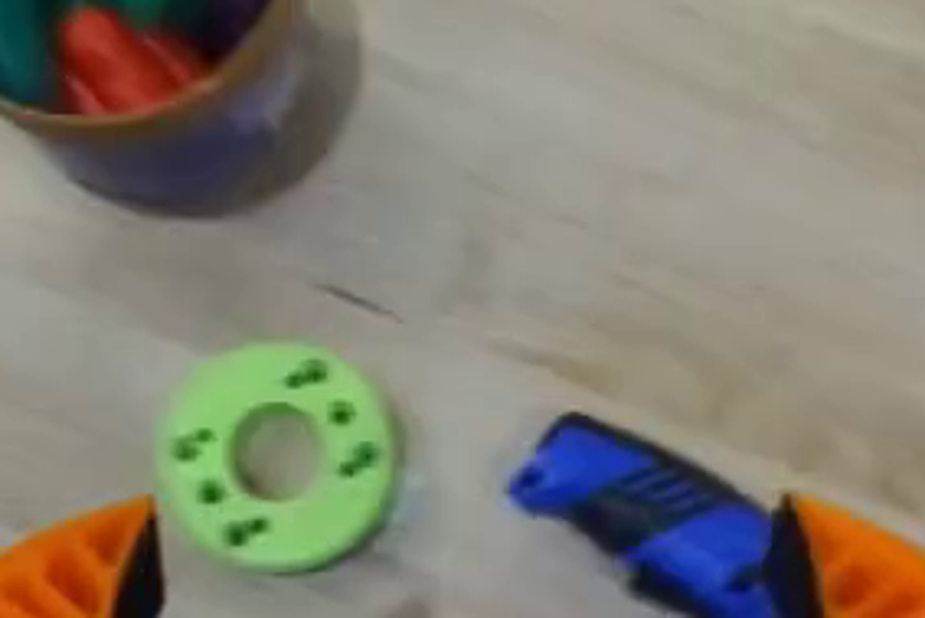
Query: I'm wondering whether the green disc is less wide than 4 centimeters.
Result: No.
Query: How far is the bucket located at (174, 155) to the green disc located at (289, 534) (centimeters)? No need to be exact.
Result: 14 centimeters.
